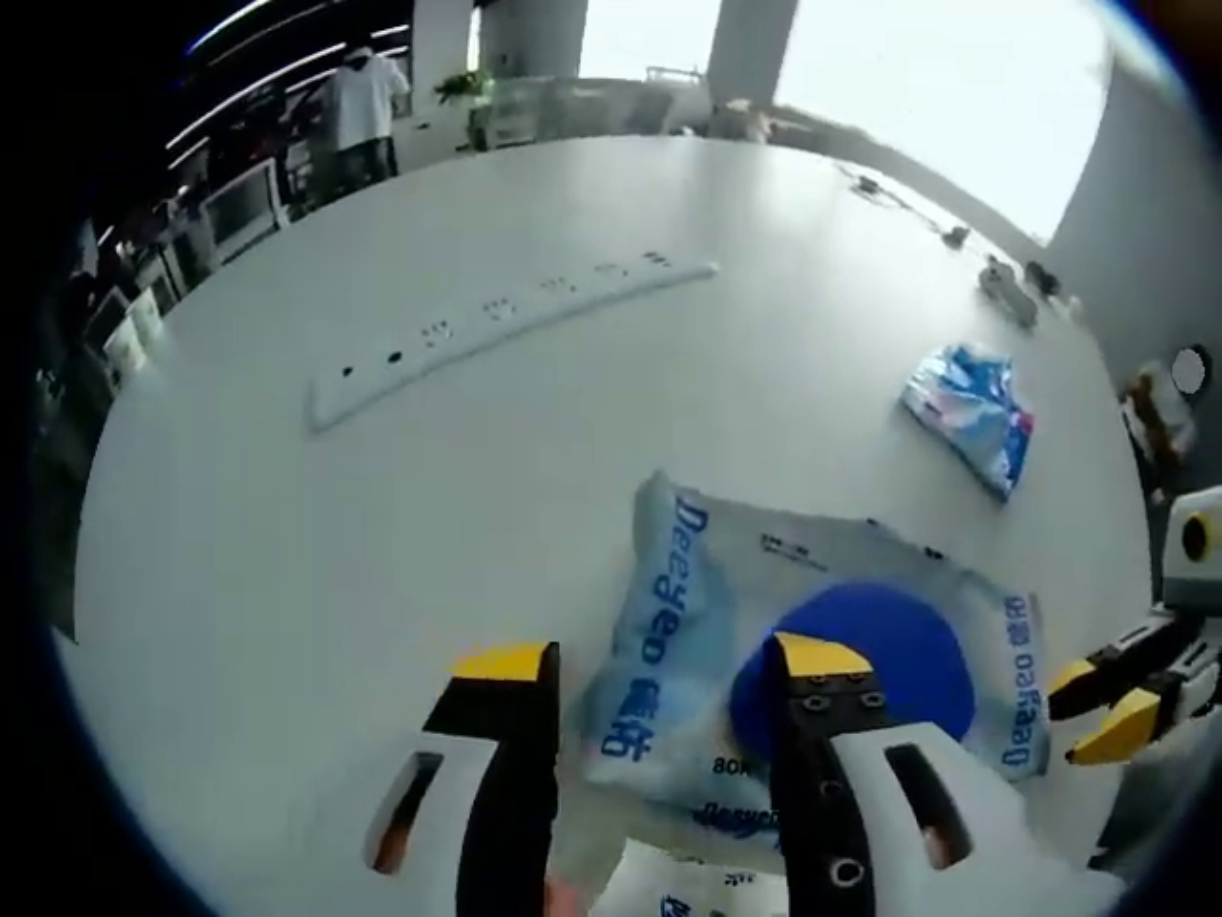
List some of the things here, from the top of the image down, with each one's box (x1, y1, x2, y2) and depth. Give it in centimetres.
- white power strip: [309, 250, 718, 432], 18.2 cm
- blue plastic packet: [901, 344, 1033, 501], 19.5 cm
- white wet wipes package: [579, 474, 1050, 848], 13.2 cm

